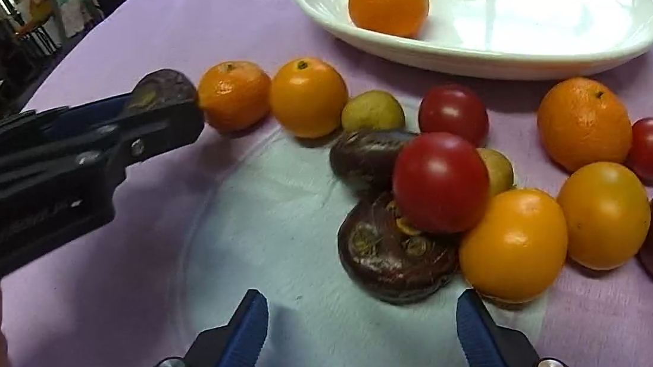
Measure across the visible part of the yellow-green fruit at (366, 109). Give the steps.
Actual span: about 2.7 cm
Opposite edges: (342, 111), (402, 108)
Apparent span = sqrt((402 - 342)^2 + (111 - 108)^2) = 60 px
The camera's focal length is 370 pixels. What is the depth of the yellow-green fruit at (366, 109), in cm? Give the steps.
Depth = focal length * actual span / apparent span = 370 * 2.7 / 60 = 16.7 cm
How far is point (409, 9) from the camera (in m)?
0.17
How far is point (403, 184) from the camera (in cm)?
10.9
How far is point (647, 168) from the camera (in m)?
0.12
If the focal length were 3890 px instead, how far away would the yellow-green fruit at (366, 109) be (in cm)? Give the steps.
Depth = focal length * actual span / apparent span = 3890 * 2.7 / 60 = 175.1 cm
